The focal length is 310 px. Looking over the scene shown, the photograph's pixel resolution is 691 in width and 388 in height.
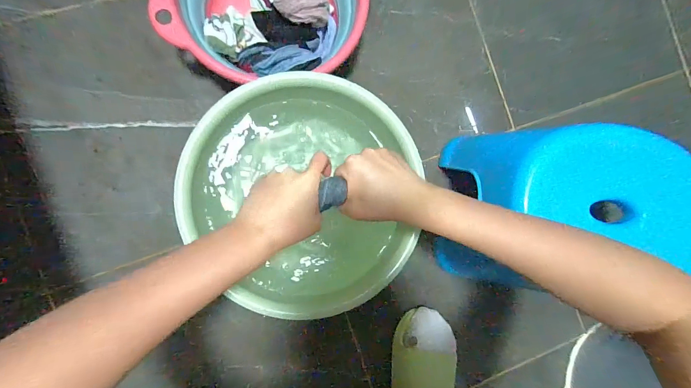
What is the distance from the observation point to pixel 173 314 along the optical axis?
0.222 metres

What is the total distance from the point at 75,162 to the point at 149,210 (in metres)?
0.121

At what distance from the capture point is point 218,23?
0.451 metres

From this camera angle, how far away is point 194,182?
1.288 ft

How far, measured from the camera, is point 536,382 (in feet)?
1.828

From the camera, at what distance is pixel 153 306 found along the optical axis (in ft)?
0.704

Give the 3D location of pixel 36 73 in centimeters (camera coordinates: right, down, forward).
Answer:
(-46.8, -18.3, 47.2)

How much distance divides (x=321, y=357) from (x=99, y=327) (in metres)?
0.401

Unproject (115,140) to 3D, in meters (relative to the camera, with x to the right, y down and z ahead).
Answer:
(-0.358, -0.084, 0.485)

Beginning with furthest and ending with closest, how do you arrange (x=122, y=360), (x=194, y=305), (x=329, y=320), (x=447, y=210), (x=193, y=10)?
1. (x=329, y=320)
2. (x=193, y=10)
3. (x=447, y=210)
4. (x=194, y=305)
5. (x=122, y=360)

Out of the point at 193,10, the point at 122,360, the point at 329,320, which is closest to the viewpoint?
the point at 122,360

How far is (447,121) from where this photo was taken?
565 millimetres

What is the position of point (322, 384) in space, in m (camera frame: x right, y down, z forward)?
(-0.037, 0.313, 0.510)

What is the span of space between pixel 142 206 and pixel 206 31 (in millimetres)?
288

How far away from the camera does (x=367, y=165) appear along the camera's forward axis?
1.036 feet

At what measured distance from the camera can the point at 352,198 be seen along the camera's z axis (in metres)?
0.319

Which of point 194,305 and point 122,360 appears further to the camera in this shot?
point 194,305

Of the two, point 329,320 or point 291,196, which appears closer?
point 291,196

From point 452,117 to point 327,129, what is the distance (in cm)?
23.7

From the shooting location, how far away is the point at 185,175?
0.380m

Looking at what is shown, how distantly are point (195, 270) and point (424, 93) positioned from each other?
47.0cm

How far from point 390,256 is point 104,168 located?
45.6cm

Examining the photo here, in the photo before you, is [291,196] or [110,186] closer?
[291,196]
